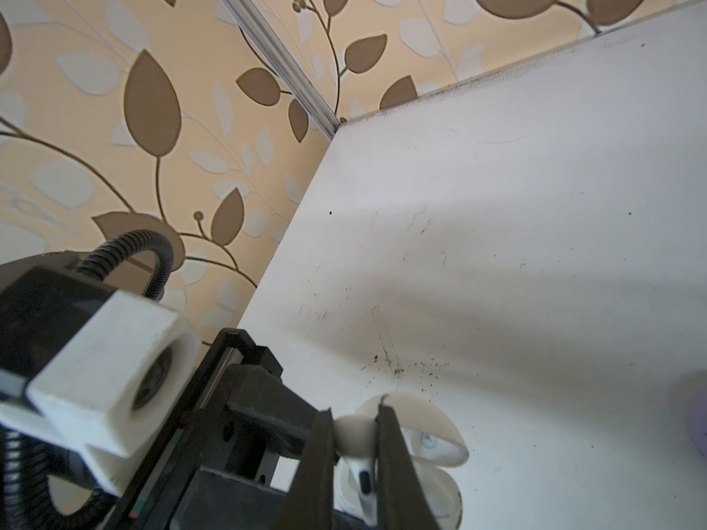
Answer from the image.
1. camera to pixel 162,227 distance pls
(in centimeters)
51.0
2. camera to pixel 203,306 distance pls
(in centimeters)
56.9
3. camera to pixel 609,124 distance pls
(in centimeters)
30.8
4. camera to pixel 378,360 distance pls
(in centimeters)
33.8
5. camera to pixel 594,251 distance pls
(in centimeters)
26.2
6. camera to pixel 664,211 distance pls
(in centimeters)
24.5
